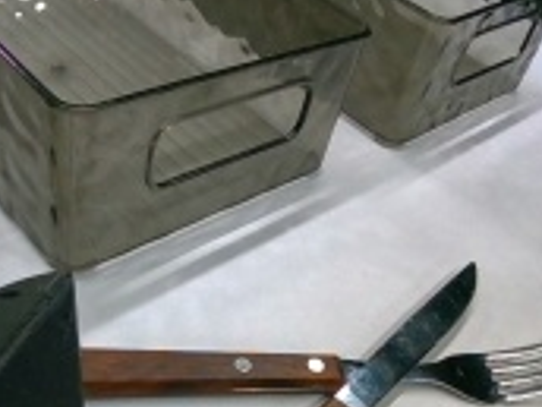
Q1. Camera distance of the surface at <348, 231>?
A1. 31.8 centimetres.

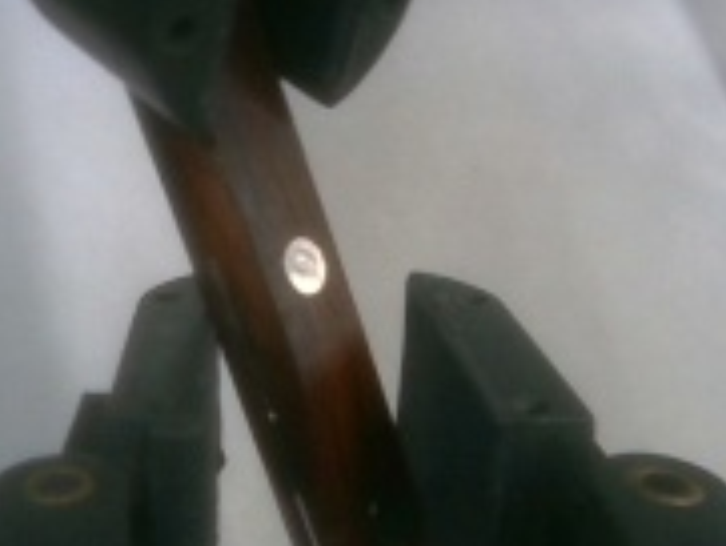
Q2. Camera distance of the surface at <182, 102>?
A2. 7.1 centimetres.

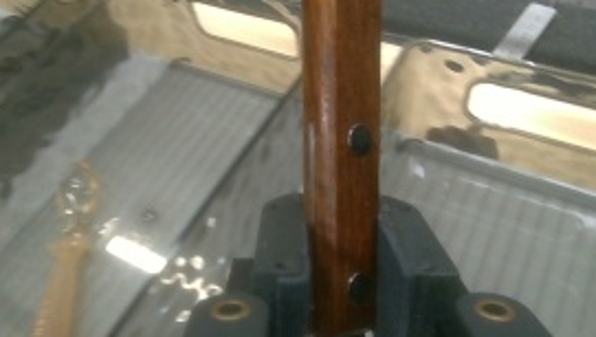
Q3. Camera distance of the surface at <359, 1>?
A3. 8.3 centimetres.

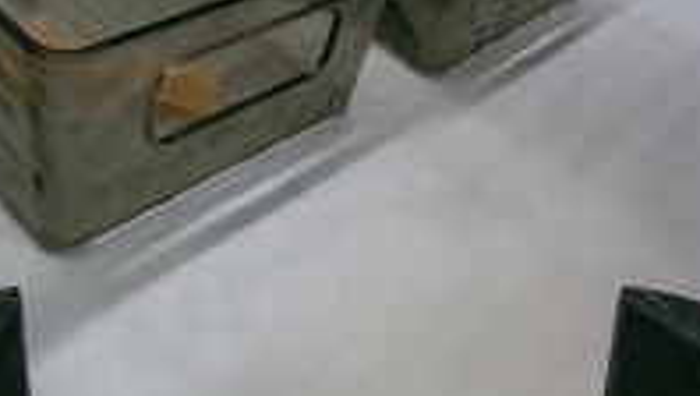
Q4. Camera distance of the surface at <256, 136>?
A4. 28.3 centimetres.

